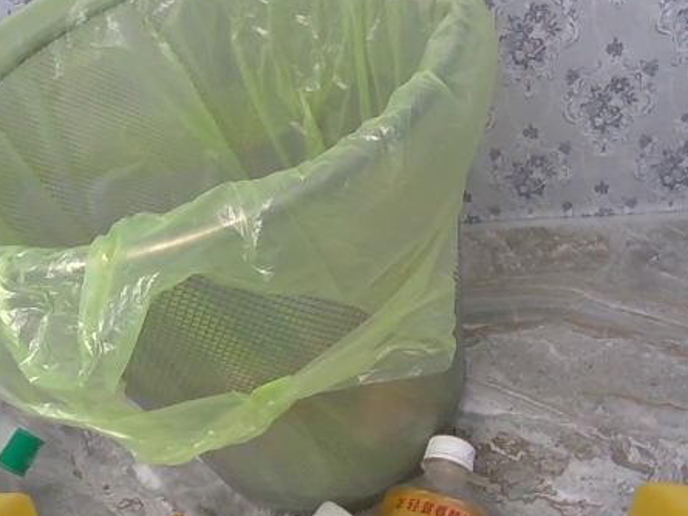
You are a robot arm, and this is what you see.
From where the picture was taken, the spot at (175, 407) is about 9 inches away.
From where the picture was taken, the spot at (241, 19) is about 15 inches away.
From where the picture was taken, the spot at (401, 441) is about 14 inches away.
